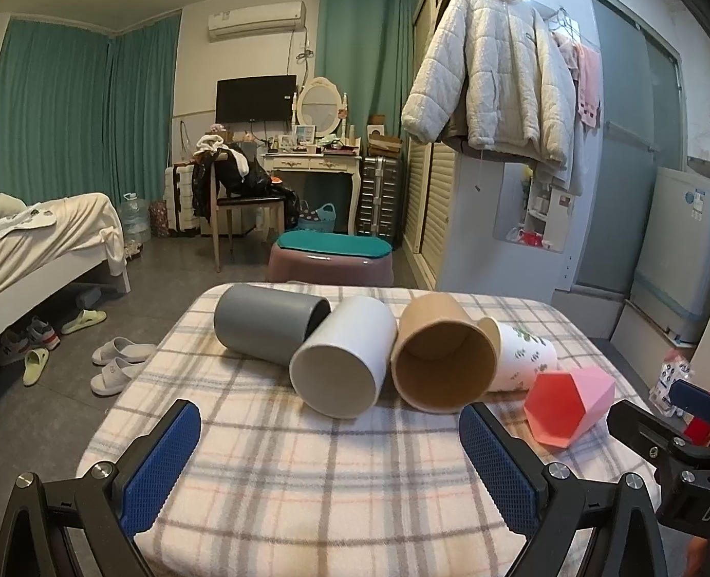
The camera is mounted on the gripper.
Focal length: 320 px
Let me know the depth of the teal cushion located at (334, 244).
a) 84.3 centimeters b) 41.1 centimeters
a

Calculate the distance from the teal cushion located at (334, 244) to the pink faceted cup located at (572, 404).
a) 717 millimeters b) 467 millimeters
a

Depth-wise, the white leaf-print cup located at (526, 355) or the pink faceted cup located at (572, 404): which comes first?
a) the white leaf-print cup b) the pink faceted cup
b

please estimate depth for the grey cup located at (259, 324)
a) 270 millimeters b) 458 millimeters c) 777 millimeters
a

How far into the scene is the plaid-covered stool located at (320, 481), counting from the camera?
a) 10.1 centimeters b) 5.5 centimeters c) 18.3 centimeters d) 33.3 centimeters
c

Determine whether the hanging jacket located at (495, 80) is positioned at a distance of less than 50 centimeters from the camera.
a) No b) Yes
a

